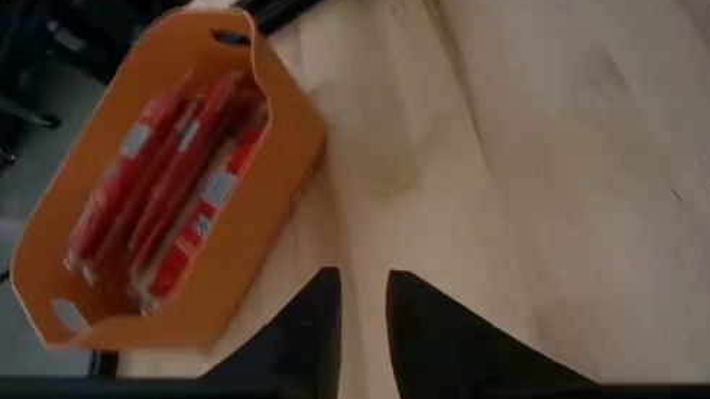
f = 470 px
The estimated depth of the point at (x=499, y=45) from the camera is 0.364m.
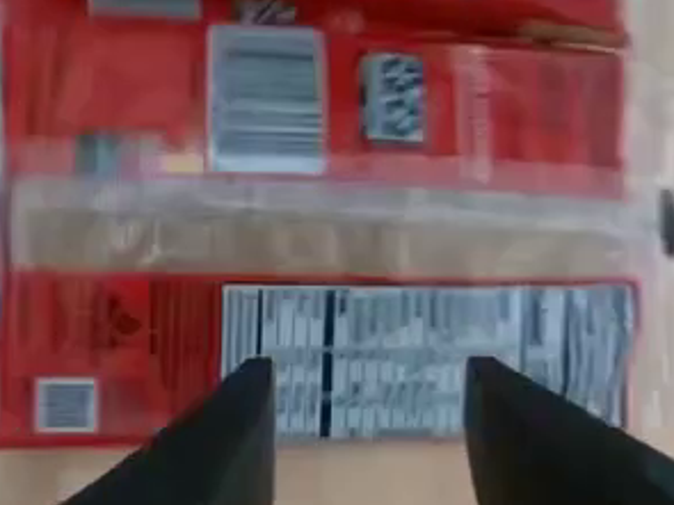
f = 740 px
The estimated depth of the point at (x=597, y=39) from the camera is 0.200m.
